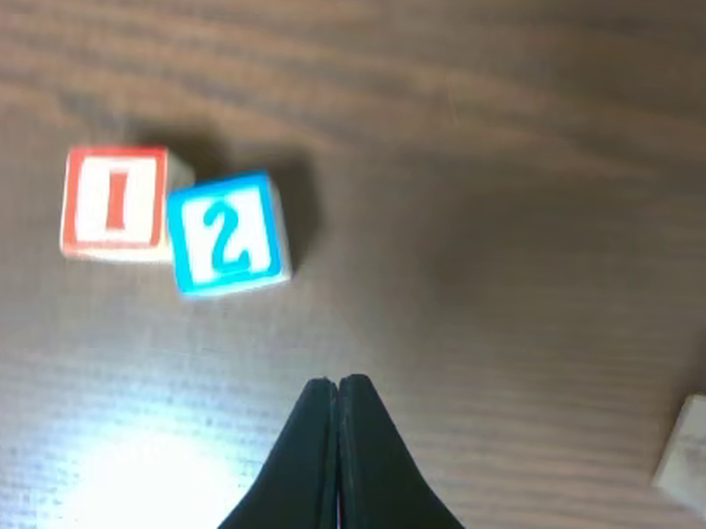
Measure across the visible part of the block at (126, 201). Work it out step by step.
Real span ≈ 3.3 cm
Edges: (122, 259), (131, 147)
Span in the image = sqrt((131 - 122)^2 + (259 - 147)^2) = 112 px
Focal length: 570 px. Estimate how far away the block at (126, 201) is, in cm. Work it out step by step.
Depth = focal length * real span / span in the image = 570 * 3.3 / 112 = 16.8 cm
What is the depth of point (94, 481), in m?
0.179
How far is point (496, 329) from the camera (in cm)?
18.1
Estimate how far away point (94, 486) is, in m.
0.179
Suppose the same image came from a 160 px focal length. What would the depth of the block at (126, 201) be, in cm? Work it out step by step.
Depth = focal length * real span / span in the image = 160 * 3.3 / 112 = 4.7 cm
